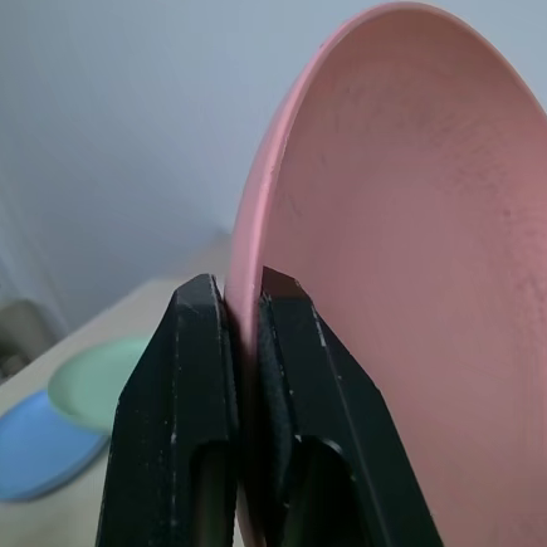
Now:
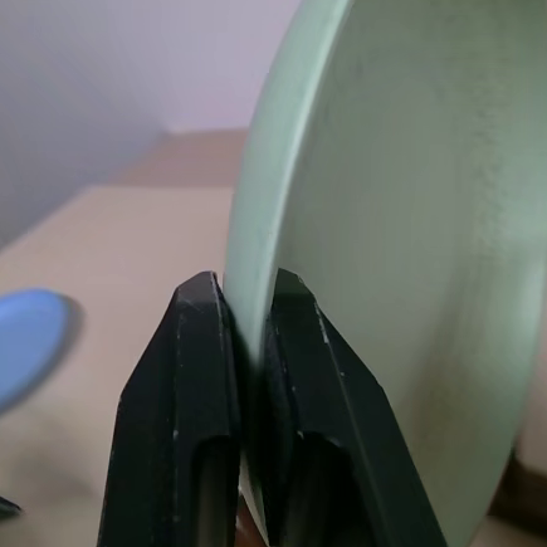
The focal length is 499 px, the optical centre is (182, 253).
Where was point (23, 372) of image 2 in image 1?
[82, 451]
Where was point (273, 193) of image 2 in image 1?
moved
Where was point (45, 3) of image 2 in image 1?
[119, 118]
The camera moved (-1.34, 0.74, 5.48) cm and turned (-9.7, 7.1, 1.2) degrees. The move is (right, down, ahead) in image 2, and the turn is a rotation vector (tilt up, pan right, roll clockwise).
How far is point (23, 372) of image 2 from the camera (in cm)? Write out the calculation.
Same point in image 1: (82, 451)
Lens distortion: small
Corrected for the turn = (82, 451) rotated by (9.7, -7.1, -1.2) degrees = (26, 366)
Parallax in y = 366 - 372 = -6 px, too small to triangulate
Depth by eye ≈ 46.2 cm
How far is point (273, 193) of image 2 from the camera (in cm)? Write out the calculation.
Same point in image 1: it moved, so can't triangulate
Depth by eye ≈ 6.8 cm
